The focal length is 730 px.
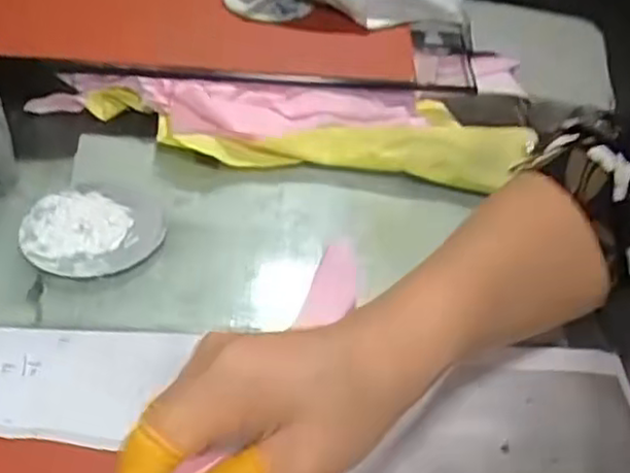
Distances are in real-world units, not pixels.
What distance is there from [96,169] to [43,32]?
356 millimetres

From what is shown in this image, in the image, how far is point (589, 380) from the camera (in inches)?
15.00

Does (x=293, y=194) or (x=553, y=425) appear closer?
(x=553, y=425)

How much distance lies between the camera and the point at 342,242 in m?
0.457

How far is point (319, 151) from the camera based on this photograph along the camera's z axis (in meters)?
0.512

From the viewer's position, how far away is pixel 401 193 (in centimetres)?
50.3

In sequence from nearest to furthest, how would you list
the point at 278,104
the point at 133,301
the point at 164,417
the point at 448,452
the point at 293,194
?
1. the point at 164,417
2. the point at 448,452
3. the point at 133,301
4. the point at 293,194
5. the point at 278,104

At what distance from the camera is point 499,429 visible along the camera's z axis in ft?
1.160

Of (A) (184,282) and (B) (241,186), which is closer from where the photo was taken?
(A) (184,282)

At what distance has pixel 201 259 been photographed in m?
0.435

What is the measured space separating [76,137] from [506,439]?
14.30 inches

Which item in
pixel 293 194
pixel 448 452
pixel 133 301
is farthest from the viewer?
pixel 293 194

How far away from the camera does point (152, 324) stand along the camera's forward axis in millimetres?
395

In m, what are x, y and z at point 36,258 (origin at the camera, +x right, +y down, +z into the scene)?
(-0.164, 0.013, 0.429)

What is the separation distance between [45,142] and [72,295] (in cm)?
16.3

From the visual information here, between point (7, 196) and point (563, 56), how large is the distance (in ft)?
3.697

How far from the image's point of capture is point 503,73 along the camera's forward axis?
0.621m

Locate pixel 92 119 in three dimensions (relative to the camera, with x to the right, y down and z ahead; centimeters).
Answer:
(-16.3, -8.6, 53.8)

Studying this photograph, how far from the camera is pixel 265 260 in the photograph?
44.0 cm

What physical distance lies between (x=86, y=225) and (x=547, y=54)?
1085 mm

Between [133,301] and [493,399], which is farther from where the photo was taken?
[133,301]

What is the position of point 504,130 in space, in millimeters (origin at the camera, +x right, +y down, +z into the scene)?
(141, -78, 543)
